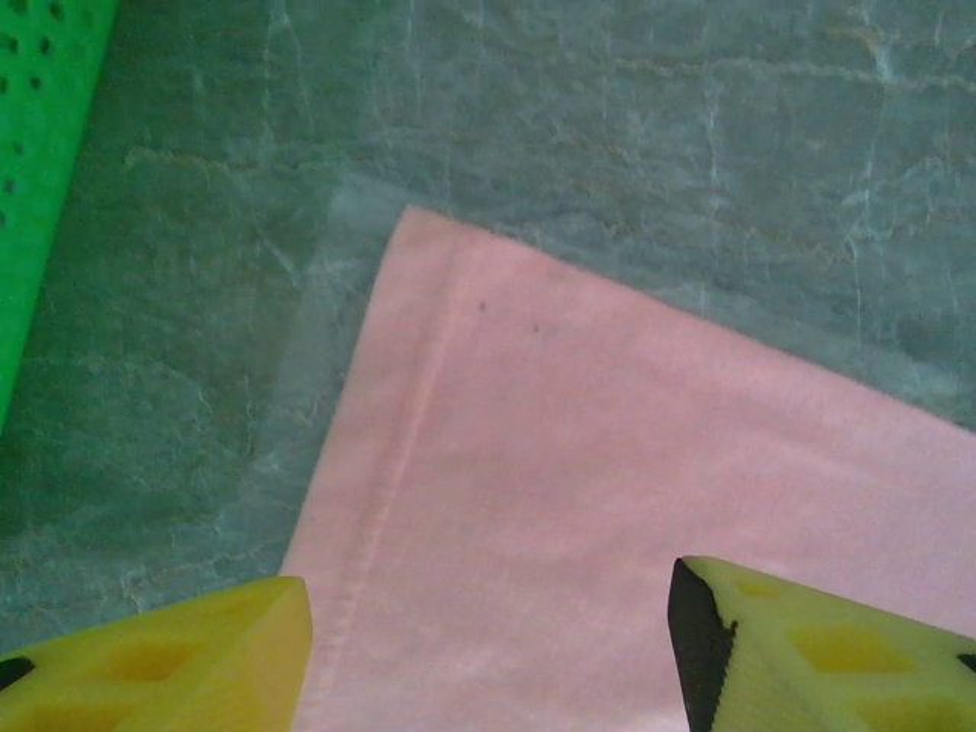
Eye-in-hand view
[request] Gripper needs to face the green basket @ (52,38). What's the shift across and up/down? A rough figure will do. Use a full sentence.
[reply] For a straight-on approach to the green basket, shift the end effector 4 inches to the left and 3 inches up.
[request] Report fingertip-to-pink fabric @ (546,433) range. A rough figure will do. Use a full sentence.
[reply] Measured from the fingertips, the pink fabric is 3 inches away.
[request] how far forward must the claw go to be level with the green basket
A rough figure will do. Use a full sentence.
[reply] For the fingertips to be even with the green basket, the arm must advance 3 inches.
